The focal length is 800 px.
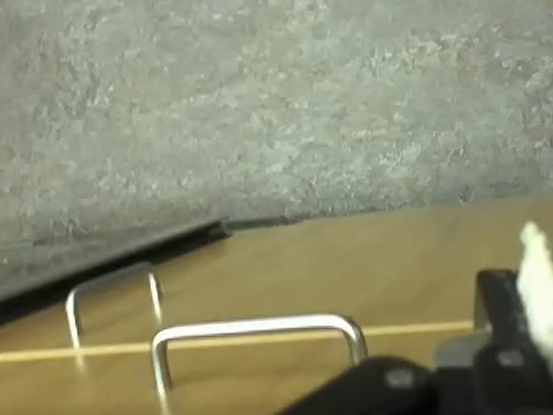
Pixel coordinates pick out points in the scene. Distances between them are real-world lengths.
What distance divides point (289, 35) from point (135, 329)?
2.384 feet

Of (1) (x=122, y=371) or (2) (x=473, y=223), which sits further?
(2) (x=473, y=223)

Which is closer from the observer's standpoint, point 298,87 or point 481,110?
point 481,110

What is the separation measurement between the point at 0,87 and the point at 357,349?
1.212 metres

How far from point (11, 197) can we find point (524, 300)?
1.402 m

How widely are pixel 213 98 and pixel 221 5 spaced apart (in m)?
0.139

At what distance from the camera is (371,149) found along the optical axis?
115.8 centimetres

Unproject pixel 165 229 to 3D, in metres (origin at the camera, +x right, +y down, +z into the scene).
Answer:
(-0.137, 0.028, 1.026)

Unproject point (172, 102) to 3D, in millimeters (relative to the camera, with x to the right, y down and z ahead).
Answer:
(-162, -165, 1287)

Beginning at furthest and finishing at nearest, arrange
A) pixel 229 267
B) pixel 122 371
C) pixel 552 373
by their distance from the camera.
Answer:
pixel 229 267 → pixel 122 371 → pixel 552 373

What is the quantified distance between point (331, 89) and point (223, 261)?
0.427 m

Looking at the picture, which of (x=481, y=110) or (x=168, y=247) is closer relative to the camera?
(x=168, y=247)

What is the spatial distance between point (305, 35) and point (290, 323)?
86.0 cm

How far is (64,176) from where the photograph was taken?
1398mm

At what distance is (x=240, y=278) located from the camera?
0.704 m

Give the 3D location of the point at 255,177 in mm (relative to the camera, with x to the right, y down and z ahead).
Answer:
(-30, -46, 1244)

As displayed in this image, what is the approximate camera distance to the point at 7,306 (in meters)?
0.707

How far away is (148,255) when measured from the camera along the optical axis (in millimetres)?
906

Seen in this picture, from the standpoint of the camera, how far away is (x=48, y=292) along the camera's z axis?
752 mm

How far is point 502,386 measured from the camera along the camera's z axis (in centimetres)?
11.6

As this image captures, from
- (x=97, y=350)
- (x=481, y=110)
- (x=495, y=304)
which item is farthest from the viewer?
(x=481, y=110)

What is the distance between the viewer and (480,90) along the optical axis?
1.082 m

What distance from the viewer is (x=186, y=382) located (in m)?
0.402
